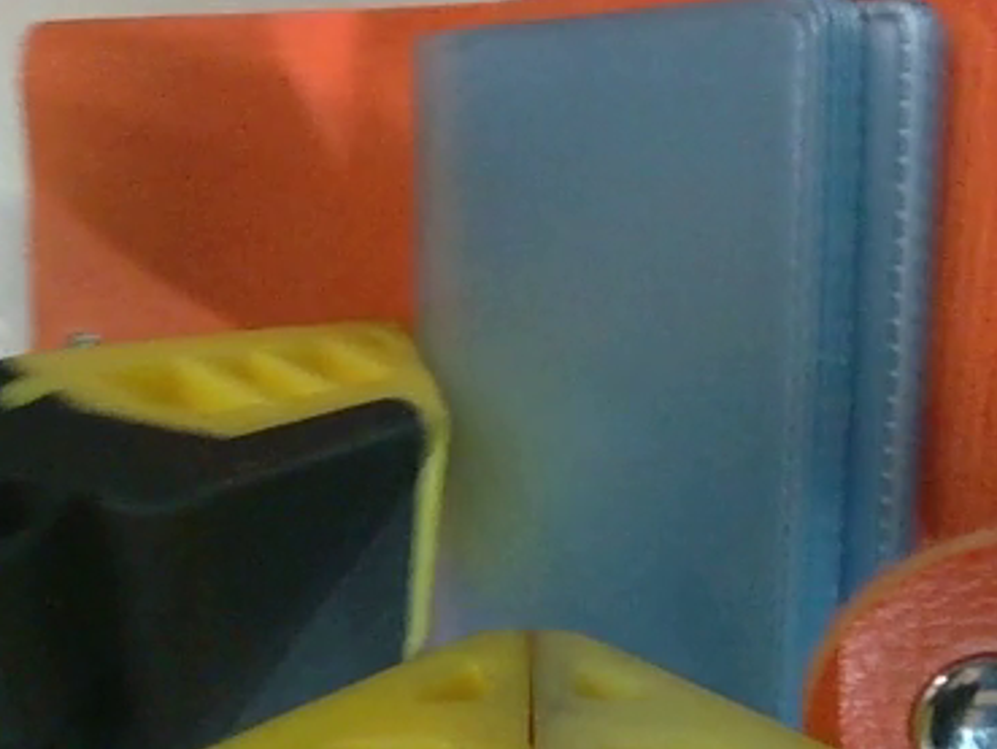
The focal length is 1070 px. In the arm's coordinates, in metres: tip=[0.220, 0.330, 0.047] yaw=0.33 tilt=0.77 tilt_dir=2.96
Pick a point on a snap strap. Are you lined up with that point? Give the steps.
Snap strap: pixel (987, 717)
Spot straight below the gripper: (637, 626)
Gap right in the picture ≈ 0.034 m
Gap up in the picture ≈ 0.004 m
Picture right, in the arm's axes = (cos(yaw), sin(yaw)) = (cos(0.33), sin(0.33)) = (0.946, 0.324)
Picture up, in the arm's axes = (-sin(yaw), cos(yaw)) = (-0.324, 0.946)
Move = gap right × picture right + gap up × picture up = 0.034 × (0.946, 0.324) + 0.004 × (-0.324, 0.946) = (0.031, 0.015) m
Target = tip + move = (0.220, 0.330) + (0.031, 0.015) = (0.251, 0.345) m
Distance to move = √(0.031² + 0.015²) = 0.034 m
Lined up (within 0.02 m)? 0.034 ≥ 0.02, so no
